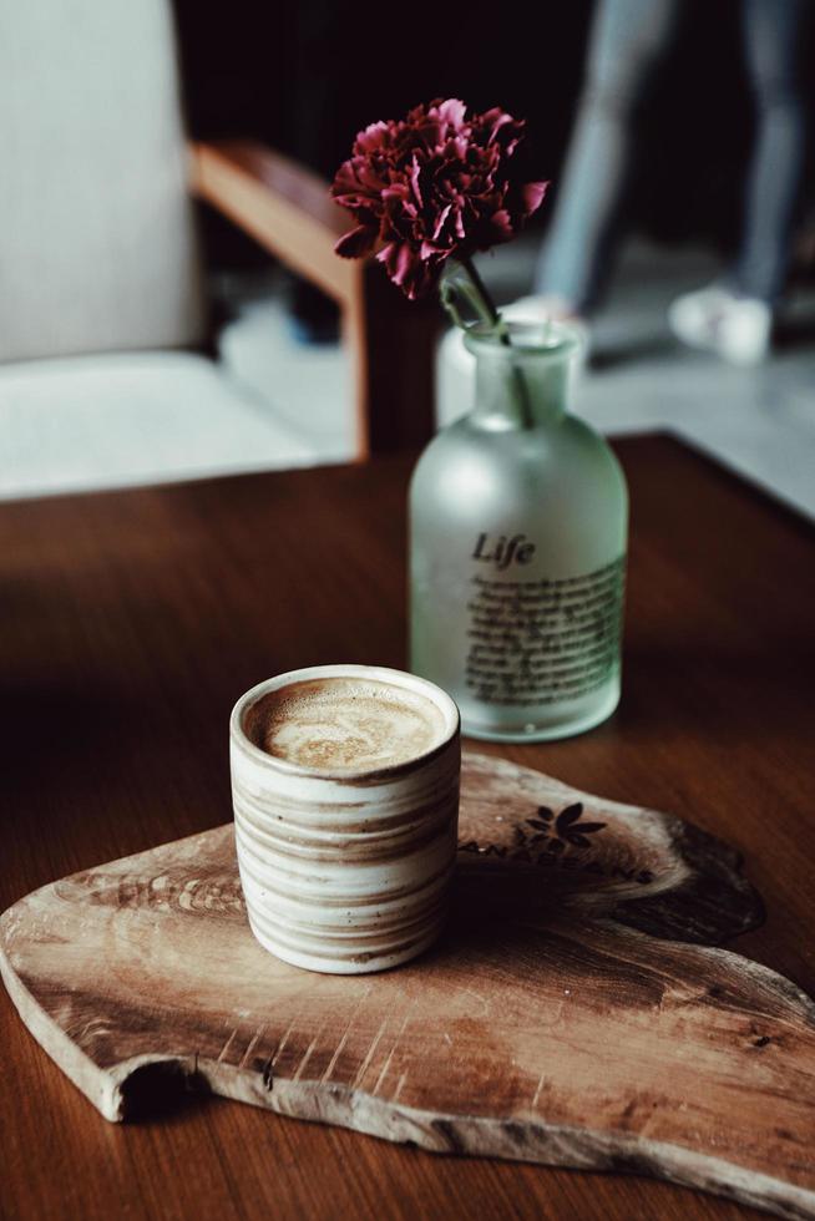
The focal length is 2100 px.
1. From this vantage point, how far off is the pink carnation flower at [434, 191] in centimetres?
75.2
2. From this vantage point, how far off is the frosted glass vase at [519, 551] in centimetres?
84.8
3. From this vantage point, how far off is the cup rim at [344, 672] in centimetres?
75.4
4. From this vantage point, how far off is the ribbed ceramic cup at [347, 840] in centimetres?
68.7
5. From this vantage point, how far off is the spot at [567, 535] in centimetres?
84.9
